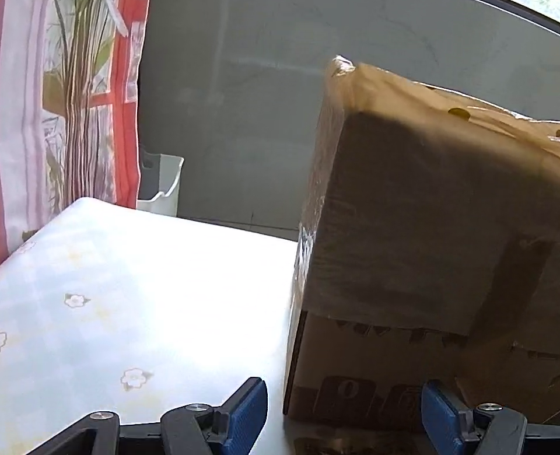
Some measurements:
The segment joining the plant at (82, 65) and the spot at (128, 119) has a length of 8.0in.
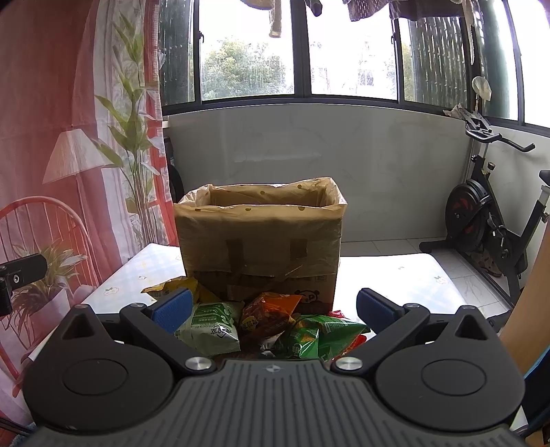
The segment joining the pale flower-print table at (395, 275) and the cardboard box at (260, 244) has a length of 14.9in.
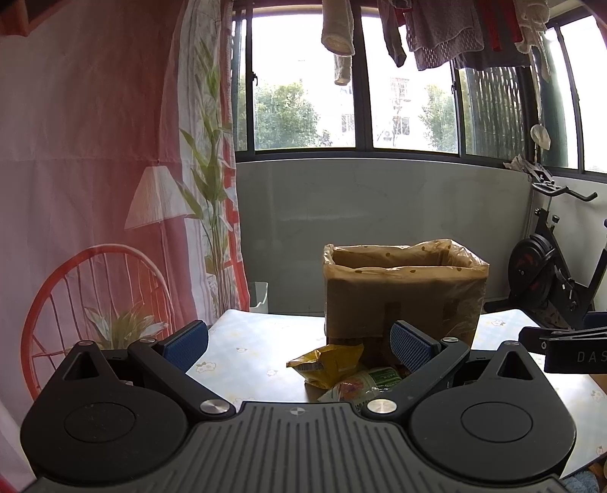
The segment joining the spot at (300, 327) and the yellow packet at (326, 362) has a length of 12.0in.
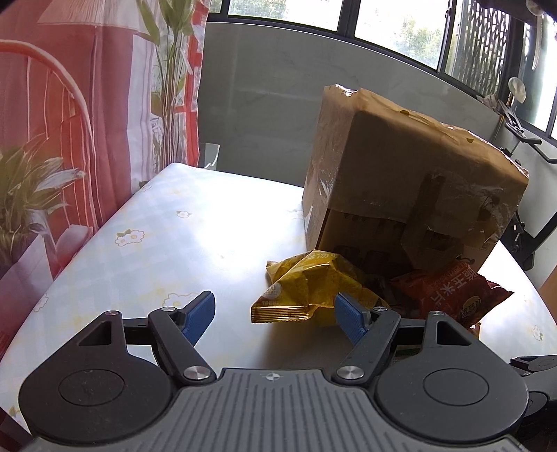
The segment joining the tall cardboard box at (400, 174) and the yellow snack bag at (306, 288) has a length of 6.1in.
